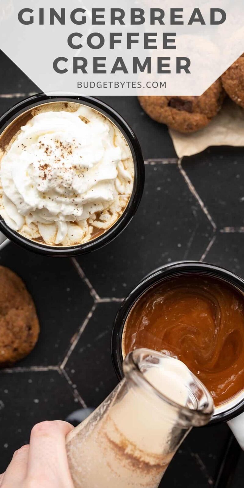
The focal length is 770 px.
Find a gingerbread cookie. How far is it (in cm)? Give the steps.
Pixel: (185, 109)
Edge pixels: (147, 113), (222, 103)
Size in the image = √((222 − 147)² + (113 − 103)²) = 76 px
Physical size ≈ 5.5 cm
Depth = focal length × physical size ÷ size in the image = 770 × 5.5 ÷ 76 = 55.7 cm
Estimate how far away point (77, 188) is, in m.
0.497
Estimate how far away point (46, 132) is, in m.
0.503
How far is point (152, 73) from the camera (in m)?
0.562
